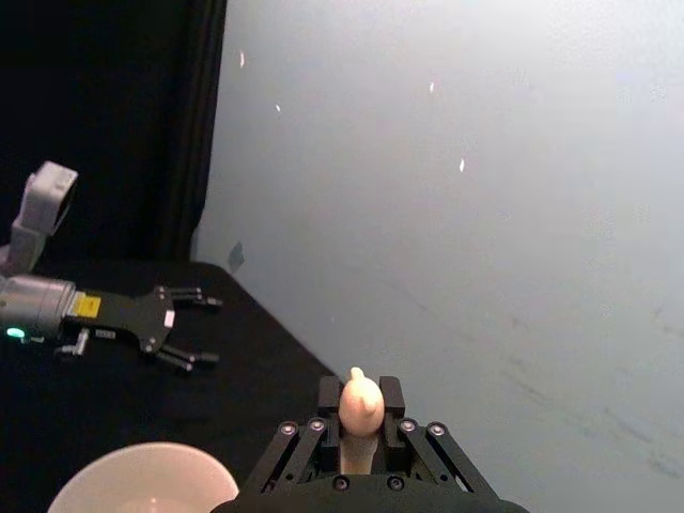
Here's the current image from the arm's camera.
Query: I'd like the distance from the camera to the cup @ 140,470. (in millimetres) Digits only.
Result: 350
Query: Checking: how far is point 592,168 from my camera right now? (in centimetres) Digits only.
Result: 39.1
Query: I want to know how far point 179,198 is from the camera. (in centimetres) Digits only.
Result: 100.6
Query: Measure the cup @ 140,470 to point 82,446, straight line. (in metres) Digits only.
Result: 0.124
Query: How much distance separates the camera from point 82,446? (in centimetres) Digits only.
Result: 42.7
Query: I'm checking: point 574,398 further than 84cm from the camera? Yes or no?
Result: No.
